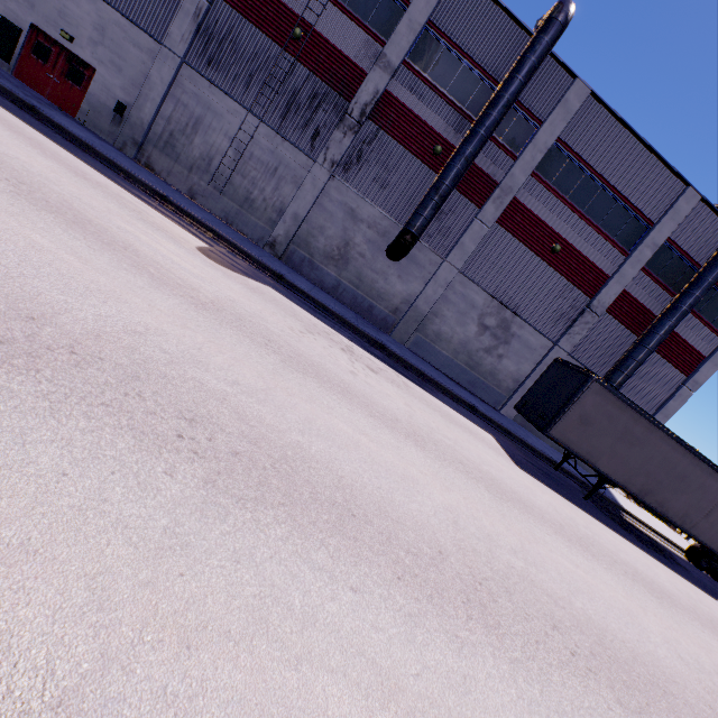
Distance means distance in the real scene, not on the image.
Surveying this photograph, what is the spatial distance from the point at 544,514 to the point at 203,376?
27.9 feet

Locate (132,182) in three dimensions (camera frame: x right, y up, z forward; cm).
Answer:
(-808, 632, 1284)

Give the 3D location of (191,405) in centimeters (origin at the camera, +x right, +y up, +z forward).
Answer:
(-177, -49, 378)

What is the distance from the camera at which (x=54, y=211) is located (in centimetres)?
608

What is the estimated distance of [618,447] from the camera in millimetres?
13578

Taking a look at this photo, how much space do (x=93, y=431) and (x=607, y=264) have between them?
23.2m

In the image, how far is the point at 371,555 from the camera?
11.4 ft

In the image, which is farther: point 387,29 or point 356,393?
point 387,29

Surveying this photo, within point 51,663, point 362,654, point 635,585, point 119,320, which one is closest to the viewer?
point 51,663

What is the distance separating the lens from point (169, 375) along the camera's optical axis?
402 cm

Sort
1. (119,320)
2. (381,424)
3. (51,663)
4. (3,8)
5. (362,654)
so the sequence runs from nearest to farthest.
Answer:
(51,663) → (362,654) → (119,320) → (381,424) → (3,8)

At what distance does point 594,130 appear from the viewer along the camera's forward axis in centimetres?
1753

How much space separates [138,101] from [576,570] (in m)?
23.1

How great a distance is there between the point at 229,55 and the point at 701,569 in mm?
32807

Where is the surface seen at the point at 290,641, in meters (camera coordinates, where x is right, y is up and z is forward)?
(-0.44, -1.80, 2.29)

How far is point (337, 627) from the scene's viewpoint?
8.47 ft

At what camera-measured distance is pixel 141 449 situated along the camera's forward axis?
113 inches

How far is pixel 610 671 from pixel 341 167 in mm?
19025

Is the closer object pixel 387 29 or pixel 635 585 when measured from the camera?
pixel 635 585

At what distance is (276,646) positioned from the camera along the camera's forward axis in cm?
221

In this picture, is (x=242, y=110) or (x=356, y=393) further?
(x=242, y=110)

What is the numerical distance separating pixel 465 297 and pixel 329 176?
9.29m

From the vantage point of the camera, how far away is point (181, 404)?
369 centimetres
